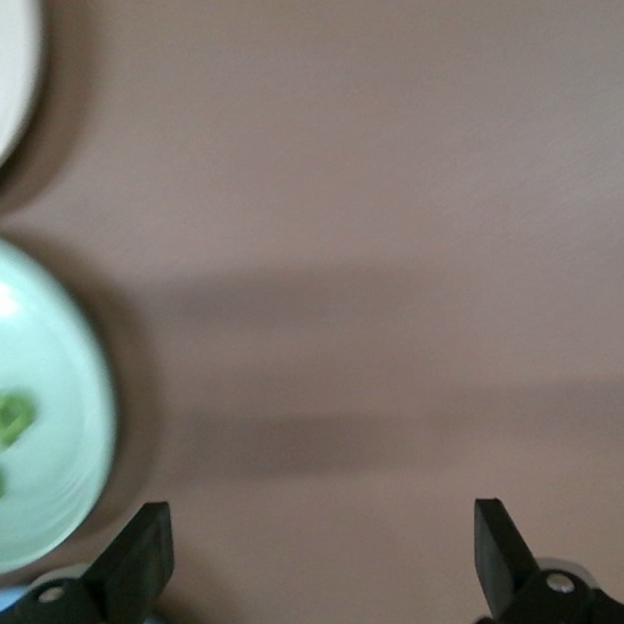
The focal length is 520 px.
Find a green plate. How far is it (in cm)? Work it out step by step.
Position in the image: (8, 331)
Edge pixels: (23, 254), (23, 564)
Span in pixels = 564 - 254 = 310 px
Actual span ≈ 16.8 cm
Depth = focal length · actual span / span in pixels = 520 · 16.8 / 310 = 28.2 cm
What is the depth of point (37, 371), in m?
0.283
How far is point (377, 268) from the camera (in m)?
0.264
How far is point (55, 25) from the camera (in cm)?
25.9
